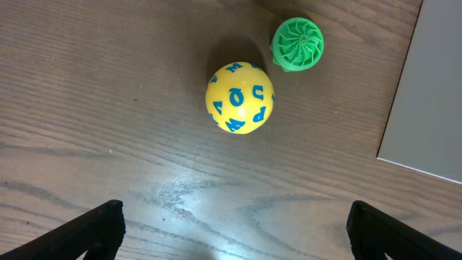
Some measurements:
left or right the round green ribbed toy located at column 297, row 43	Right.
camera range to the round green ribbed toy located at column 297, row 43	23 cm.
Fingers up or down in cam image for the round green ribbed toy located at column 297, row 43	Up.
